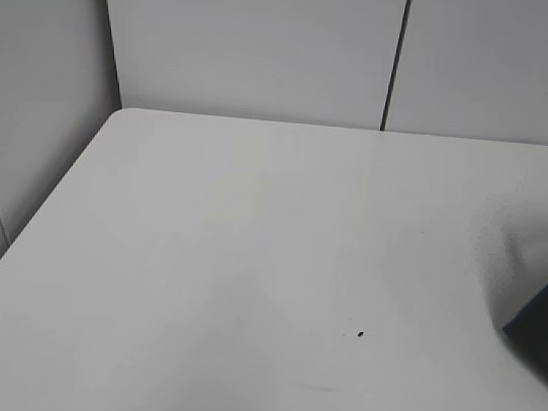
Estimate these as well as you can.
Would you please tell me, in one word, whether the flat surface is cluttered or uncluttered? Uncluttered
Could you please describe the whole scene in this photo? The photo looks across a pale, flat surface, with plain panels behind it and along its left side. A narrow gap runs between two of the panels at the back. Part of an object juts in at the right edge, with a soft shadow beside it.
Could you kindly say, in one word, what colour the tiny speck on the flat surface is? Black
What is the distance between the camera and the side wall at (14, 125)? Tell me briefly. Looks like 516 millimetres.
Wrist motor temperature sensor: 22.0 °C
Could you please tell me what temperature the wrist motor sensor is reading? The wrist motor temperature sensor reads 22.0 °C.
